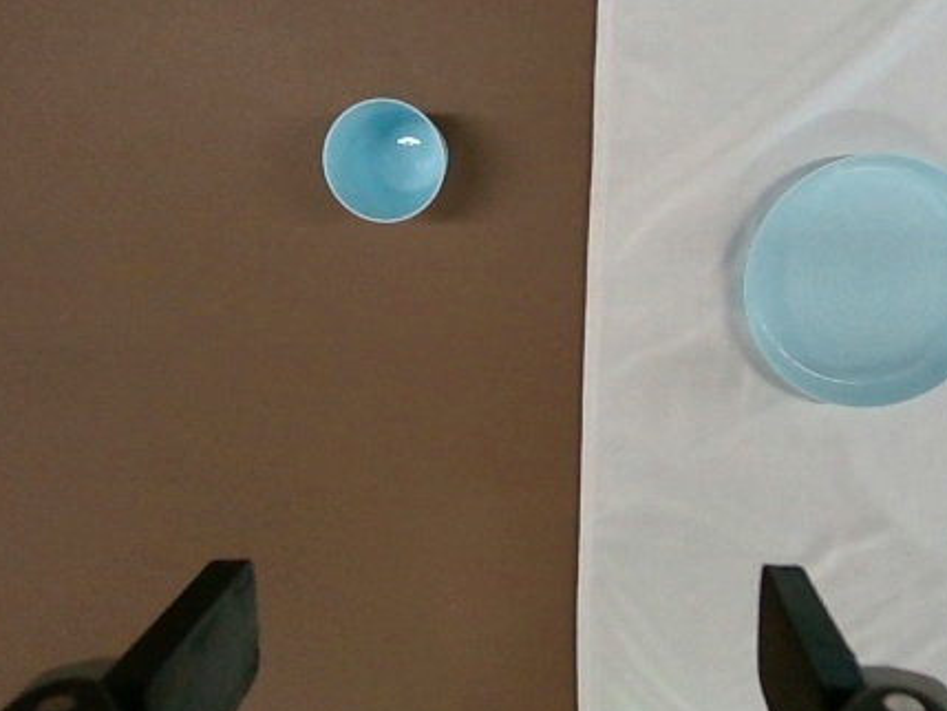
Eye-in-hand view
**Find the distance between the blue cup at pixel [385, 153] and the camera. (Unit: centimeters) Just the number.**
59.6

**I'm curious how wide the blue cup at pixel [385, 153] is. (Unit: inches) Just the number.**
3.3

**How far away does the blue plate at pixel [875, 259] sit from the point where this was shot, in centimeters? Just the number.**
61.8

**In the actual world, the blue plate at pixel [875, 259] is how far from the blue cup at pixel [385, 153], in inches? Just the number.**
14.1

